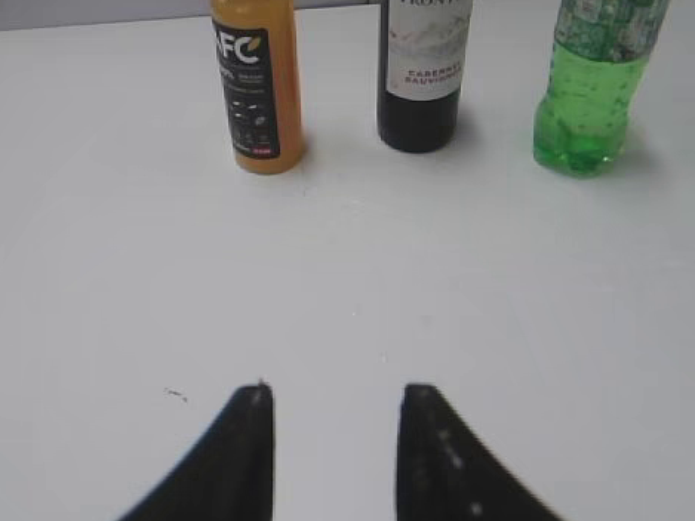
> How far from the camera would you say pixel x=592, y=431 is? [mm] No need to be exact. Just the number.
394
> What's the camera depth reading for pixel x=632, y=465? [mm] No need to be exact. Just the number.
382
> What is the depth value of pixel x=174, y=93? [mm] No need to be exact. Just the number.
592
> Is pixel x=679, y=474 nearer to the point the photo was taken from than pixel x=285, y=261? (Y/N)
Y.
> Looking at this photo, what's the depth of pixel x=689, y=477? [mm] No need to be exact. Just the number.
378
